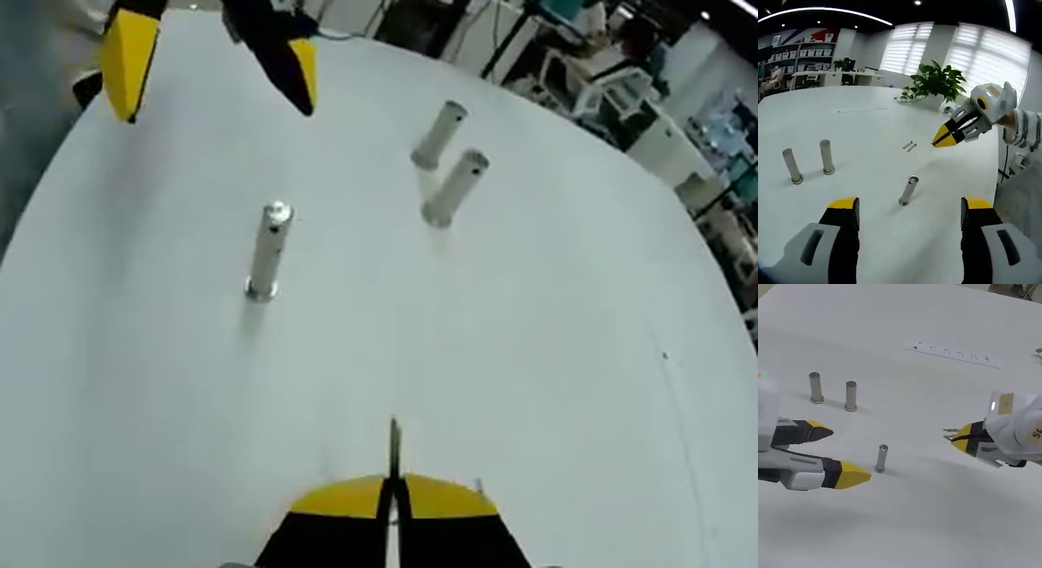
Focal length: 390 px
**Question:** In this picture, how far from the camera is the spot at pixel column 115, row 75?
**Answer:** 3.7 inches

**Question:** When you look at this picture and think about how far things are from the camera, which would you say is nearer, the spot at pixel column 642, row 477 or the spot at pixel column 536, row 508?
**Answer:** the spot at pixel column 536, row 508

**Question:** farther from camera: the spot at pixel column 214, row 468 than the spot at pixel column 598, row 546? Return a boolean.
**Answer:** false

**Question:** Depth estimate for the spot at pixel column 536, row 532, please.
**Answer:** 7.2 inches

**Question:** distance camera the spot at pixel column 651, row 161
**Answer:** 101.0 inches

